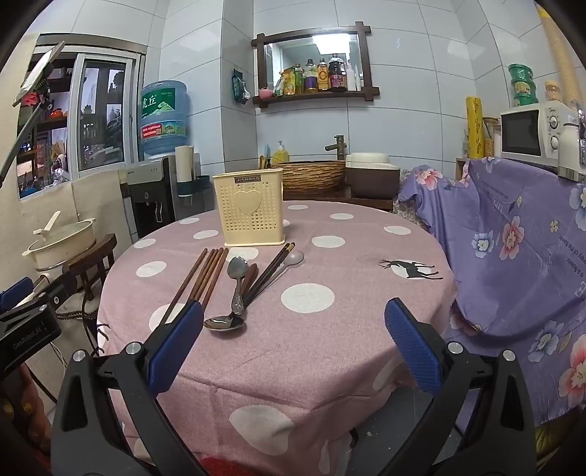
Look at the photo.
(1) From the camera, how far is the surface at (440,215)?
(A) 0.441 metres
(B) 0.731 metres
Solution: B
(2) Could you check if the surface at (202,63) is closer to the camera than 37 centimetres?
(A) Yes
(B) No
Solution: B
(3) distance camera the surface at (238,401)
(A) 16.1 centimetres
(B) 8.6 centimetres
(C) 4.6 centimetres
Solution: A
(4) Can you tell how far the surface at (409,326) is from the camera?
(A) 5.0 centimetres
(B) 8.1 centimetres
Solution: B
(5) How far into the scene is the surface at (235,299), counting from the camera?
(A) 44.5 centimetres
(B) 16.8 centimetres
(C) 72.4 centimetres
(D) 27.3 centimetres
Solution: D
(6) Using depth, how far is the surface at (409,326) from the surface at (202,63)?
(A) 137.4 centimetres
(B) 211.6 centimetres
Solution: A
